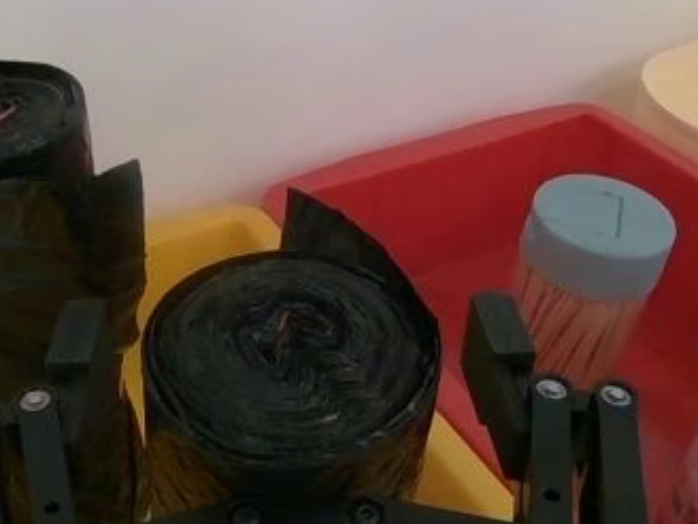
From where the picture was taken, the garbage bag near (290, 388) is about 12.3 cm away.
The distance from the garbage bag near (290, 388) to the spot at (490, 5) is 28.4 cm.
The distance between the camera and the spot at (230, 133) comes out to 31.6 cm.
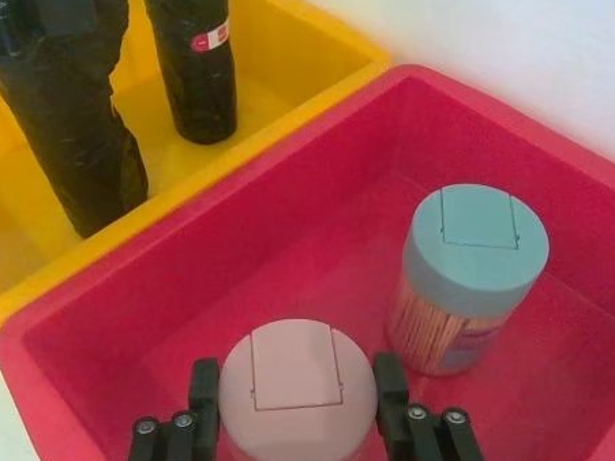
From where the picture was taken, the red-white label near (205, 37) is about 27.9 cm away.
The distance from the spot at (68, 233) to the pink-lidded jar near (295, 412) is 19.5 cm.
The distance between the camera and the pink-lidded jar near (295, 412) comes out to 15.1 cm.
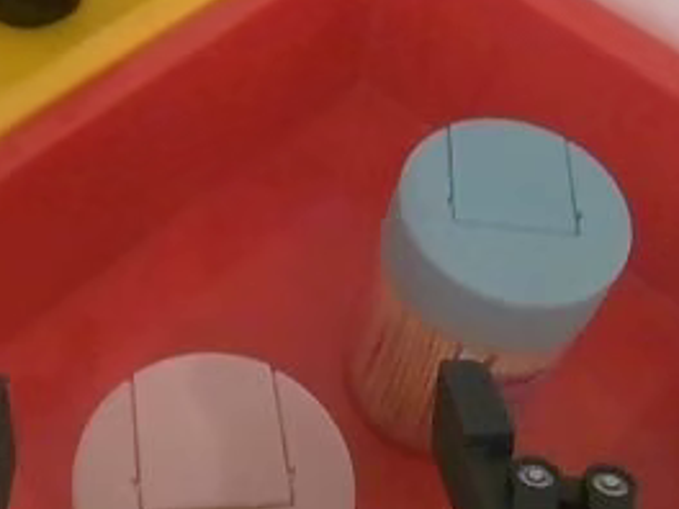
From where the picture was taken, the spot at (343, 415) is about 27.2 cm away.
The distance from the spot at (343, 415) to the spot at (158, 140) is 8.7 cm.
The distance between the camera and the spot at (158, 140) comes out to 26.0 cm.
